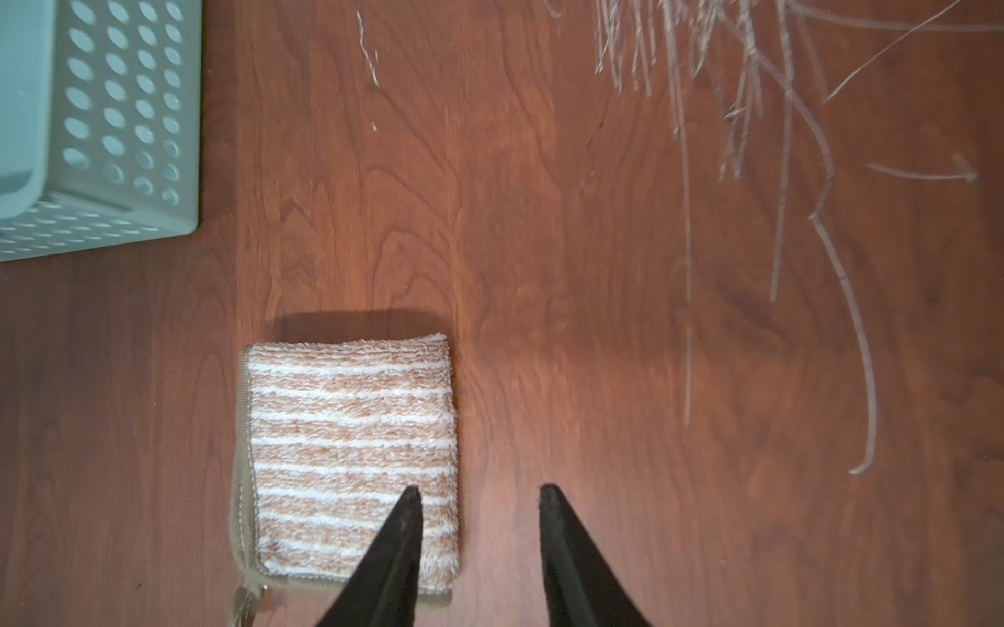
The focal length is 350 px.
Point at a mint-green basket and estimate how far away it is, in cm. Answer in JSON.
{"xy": [99, 61], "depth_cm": 19.4}
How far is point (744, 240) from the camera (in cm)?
18.3
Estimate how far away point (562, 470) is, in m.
0.19
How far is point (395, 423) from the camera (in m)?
0.20
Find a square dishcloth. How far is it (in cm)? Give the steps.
Position in the image: (346, 414)
Edge pixels: (235, 465), (456, 465)
Apparent size = 456 - 235 = 221 px
Real size ≈ 13.2 cm
Depth = focal length · real size / apparent size = 350 · 13.2 / 221 = 20.9 cm
